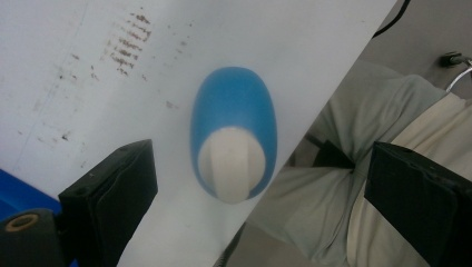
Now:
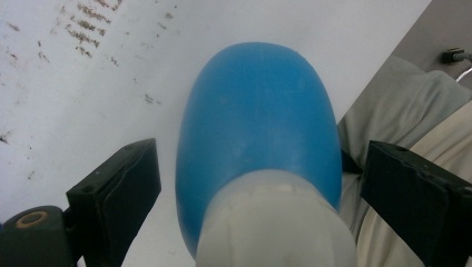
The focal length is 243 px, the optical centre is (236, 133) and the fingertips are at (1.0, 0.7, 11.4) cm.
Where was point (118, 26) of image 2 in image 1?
[147, 52]
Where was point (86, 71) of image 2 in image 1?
[124, 86]
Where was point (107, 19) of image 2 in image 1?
[139, 48]
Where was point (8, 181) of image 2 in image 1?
[67, 169]
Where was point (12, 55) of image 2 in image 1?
[73, 76]
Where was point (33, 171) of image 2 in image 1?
[85, 161]
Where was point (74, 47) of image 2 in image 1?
[115, 68]
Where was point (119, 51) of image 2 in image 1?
[148, 70]
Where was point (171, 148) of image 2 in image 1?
[187, 141]
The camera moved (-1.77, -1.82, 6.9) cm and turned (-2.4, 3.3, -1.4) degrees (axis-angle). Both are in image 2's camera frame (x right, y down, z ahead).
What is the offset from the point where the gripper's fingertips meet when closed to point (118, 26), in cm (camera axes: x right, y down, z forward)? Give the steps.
Same point in image 1: (147, 52)
Lens distortion: small, but there's too little parallax to triangulate reliably
Depth ≈ 20.8 cm
Right of the camera ≈ -10.2 cm
Down from the camera ≈ -9.3 cm
Offset = (right, down, depth) − fingertips = (-10.2, -9.3, 20.8) − (1.0, 0.7, 11.4) = (-11.2, -10.0, 9.4) cm
Is that point where the fingertips would close? no
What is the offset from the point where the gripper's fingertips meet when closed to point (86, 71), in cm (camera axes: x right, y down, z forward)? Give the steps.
Same point in image 1: (124, 86)
Lens distortion: small
Corrected for the turn = (124, 86) rotated by (2.4, -3.3, 1.4) degrees = (107, 71)
Disparity in x = 107 − 86 = 21 px
Pixels from centre = 107 − 236 = -129 px
Depth = (focal length × move right − pixels from centre × move ahead) / disparity = (243 × (-1.77) − (-129) × 6.9) / 21 = (-430.11 − (-890.1)) / 21 = 459.99 / 21 = 21.9 cm
Right of the camera ≈ -13.7 cm
Down from the camera ≈ -5.7 cm
Offset = (right, down, depth) − fingertips = (-13.7, -5.7, 21.9) − (1.0, 0.7, 11.4) = (-14.7, -6.4, 10.5) cm
Is that point where the fingertips would close? no
